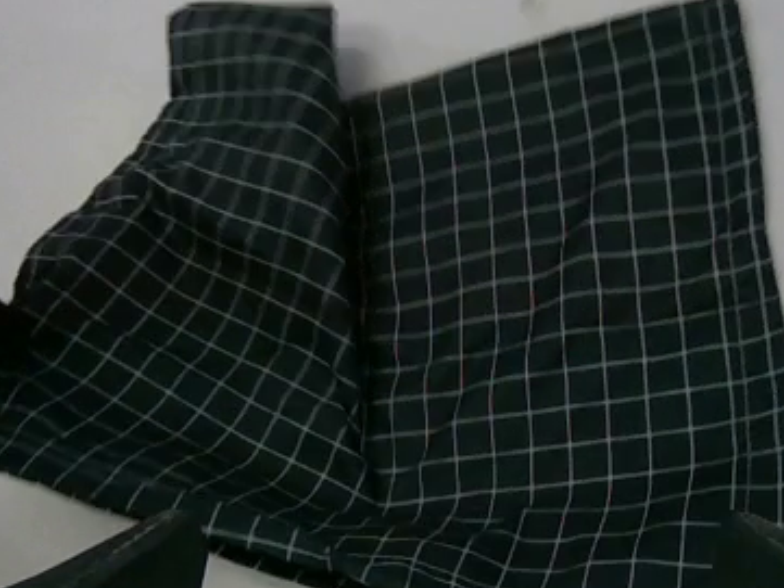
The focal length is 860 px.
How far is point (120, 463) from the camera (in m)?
0.400
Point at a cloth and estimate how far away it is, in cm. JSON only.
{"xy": [439, 335], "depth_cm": 40.2}
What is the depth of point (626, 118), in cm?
39.3
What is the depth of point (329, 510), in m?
0.388
